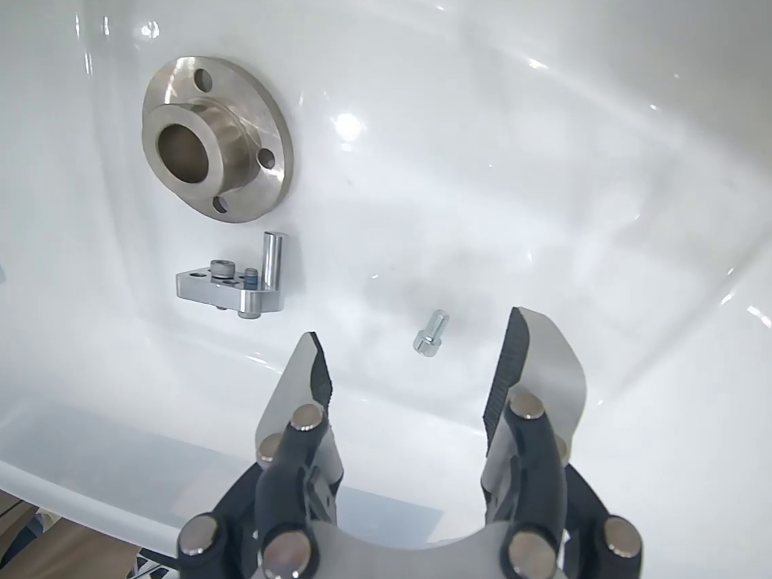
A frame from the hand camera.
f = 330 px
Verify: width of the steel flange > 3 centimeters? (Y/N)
Y.
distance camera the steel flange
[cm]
About 10.7 centimeters.
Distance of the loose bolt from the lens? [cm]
About 16.6 centimeters.
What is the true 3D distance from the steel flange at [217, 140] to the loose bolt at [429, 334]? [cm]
About 11.6 centimeters.
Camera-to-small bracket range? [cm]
About 15.0 centimeters.
